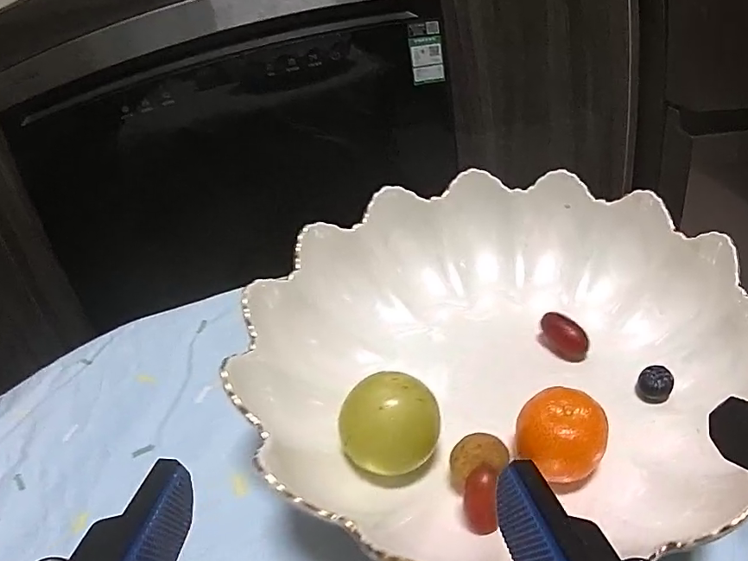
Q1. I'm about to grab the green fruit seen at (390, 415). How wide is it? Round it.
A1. approximately 2 in

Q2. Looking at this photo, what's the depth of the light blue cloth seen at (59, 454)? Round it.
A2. approximately 12 in

